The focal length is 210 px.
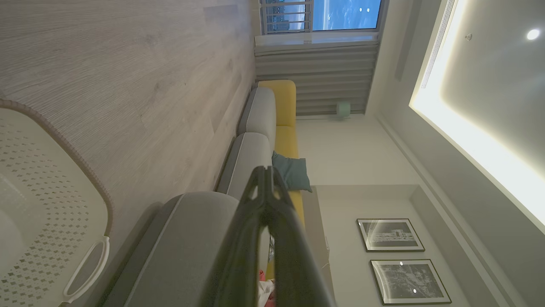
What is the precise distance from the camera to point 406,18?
3.173m

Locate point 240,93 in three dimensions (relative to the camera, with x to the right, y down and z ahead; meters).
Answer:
(-0.330, -0.584, 2.270)

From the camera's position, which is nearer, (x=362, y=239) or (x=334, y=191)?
(x=362, y=239)

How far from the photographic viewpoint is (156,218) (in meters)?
0.672

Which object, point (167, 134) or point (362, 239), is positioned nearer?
point (167, 134)

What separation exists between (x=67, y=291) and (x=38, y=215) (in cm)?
16.8

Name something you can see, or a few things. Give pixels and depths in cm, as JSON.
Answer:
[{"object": "seat", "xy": [187, 238], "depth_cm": 59.4}]

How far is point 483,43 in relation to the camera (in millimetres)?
2230

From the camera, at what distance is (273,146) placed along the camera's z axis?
88.42 inches

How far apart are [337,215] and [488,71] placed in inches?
93.76

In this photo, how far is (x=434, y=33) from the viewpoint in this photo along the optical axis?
2.644 metres

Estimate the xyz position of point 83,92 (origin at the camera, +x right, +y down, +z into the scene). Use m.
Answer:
(-0.462, -0.134, 0.498)

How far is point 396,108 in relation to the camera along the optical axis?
3577 mm

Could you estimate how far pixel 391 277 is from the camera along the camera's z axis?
203.7 centimetres

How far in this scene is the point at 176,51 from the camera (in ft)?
3.132

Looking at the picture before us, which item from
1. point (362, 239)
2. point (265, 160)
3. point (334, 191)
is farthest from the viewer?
point (334, 191)

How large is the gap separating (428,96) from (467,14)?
1.080m

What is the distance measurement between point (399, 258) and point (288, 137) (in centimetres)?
187.8
